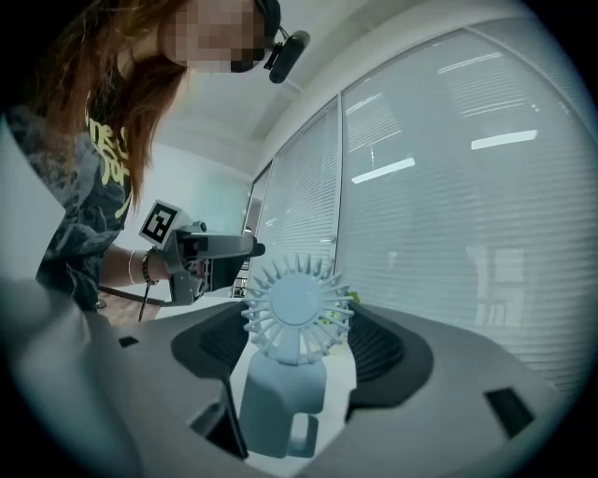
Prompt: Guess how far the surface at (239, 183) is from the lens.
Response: Around 2.34 meters

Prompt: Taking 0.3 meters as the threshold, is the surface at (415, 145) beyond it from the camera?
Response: Yes

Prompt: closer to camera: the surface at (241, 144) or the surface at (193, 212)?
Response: The surface at (193, 212)

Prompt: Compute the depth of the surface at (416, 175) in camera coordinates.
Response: Around 0.38 meters

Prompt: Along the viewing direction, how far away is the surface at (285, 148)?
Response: Around 1.37 meters

